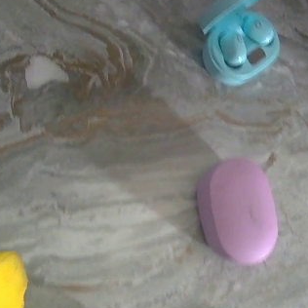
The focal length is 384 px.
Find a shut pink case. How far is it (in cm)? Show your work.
Location: (238, 210)
Endpoints: (226, 159), (247, 264)
Size in the image = √((247 − 226)² + (264 − 159)²) = 107 px
True size ≈ 5.8 cm
Depth = focal length × true size / size in the image = 384 × 5.8 / 107 = 20.8 cm
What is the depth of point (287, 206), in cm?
25.8
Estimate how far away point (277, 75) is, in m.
0.281
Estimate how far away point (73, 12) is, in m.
0.222
